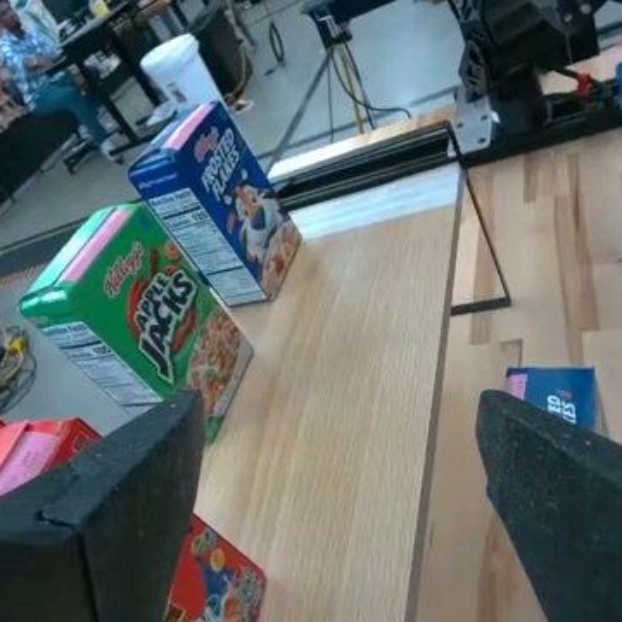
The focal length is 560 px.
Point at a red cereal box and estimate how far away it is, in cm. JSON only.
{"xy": [220, 581], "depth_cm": 21.5}
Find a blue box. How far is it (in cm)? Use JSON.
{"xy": [196, 173], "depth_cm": 33.9}
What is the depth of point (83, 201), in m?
4.06
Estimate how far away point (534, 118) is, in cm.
60.5
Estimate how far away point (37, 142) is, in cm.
522.6
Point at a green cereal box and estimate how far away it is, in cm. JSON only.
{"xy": [120, 303], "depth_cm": 27.5}
